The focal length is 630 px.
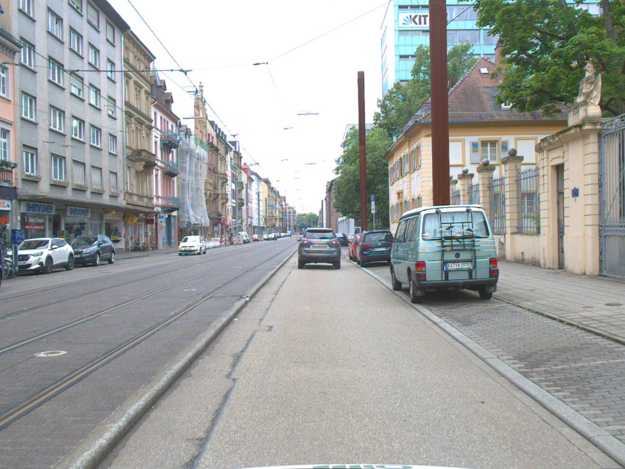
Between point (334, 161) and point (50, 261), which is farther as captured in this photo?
point (334, 161)

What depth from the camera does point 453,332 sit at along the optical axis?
31.8 feet

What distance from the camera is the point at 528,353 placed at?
799 centimetres

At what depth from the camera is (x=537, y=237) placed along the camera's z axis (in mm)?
21524

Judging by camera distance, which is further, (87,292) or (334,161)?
(334,161)

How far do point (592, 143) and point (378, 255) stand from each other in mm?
12520

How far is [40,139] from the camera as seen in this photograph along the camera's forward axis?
125 ft

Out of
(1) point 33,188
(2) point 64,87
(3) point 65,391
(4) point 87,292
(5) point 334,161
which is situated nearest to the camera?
(3) point 65,391

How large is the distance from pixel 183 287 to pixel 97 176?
114 feet

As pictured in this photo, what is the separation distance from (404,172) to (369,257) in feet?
65.2

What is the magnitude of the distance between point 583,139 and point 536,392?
12757 mm

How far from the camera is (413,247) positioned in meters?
13.5

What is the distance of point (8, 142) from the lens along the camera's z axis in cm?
3457

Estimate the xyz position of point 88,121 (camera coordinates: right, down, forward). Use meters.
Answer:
(-16.35, -7.87, 46.47)

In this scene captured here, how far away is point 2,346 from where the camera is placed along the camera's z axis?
8333 mm

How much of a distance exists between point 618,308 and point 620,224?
5.70 metres

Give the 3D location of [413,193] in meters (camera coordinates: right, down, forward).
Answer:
(6.96, -2.68, 43.38)

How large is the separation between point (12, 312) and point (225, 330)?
189 inches

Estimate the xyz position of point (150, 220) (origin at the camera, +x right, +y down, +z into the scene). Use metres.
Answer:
(-15.65, -1.27, 61.67)

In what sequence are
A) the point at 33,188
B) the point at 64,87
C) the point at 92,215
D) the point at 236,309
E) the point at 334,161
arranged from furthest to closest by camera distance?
the point at 334,161 → the point at 92,215 → the point at 64,87 → the point at 33,188 → the point at 236,309

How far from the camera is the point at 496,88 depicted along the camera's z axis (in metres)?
23.0

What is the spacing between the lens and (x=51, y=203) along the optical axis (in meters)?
37.5

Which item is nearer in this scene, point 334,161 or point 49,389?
point 49,389
